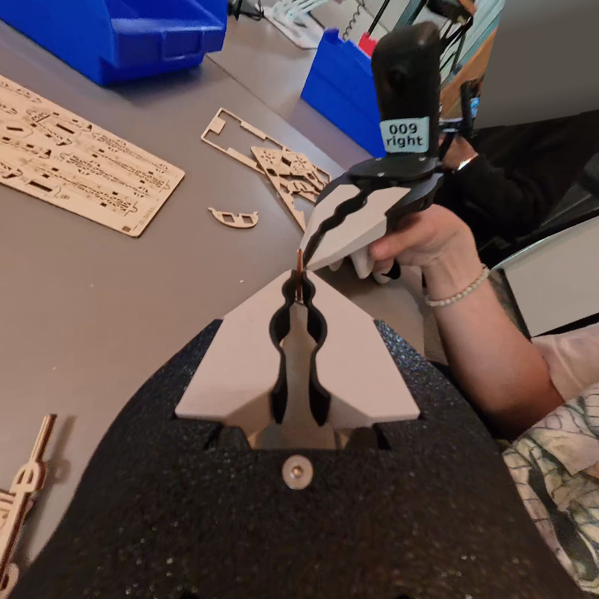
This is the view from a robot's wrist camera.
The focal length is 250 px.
- What is the distance between pixel (x=49, y=382) and pixel (x=196, y=74), measured point to point? I need it in centimeters. A rough figure will do. Don't use digits.
- forty centimetres
- Estimate the distance from the camera to pixel (x=323, y=70). I need it in centimeters. A rough figure will do. Don't use digits.
- forty-seven centimetres
- Which is nearer in depth, pixel (x=295, y=309) or pixel (x=250, y=154)?
- pixel (x=295, y=309)
- In this picture, how far from the camera is pixel (x=51, y=420)? I need it in centimeters. A rough figure will do. Don't use digits.
- ten centimetres
- How far back from the lens is pixel (x=196, y=74)? I need it in centimeters. A rough figure will do. Don't use digits.
- thirty-three centimetres
